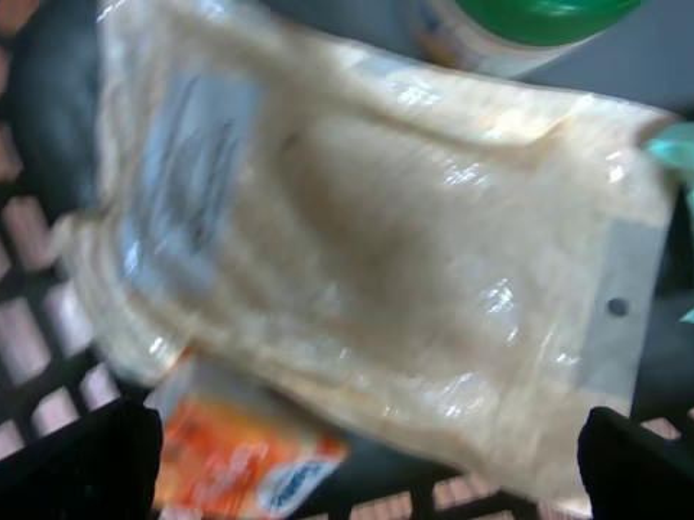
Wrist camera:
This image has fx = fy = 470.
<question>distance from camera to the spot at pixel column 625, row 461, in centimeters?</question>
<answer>Roughly 7.8 cm</answer>
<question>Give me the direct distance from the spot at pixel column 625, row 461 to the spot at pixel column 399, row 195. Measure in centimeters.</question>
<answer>Roughly 10.8 cm</answer>
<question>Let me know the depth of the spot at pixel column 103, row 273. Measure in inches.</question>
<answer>Roughly 6.5 in</answer>
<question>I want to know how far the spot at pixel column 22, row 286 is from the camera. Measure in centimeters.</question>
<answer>Roughly 16.9 cm</answer>
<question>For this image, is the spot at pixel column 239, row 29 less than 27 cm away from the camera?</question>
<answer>Yes</answer>
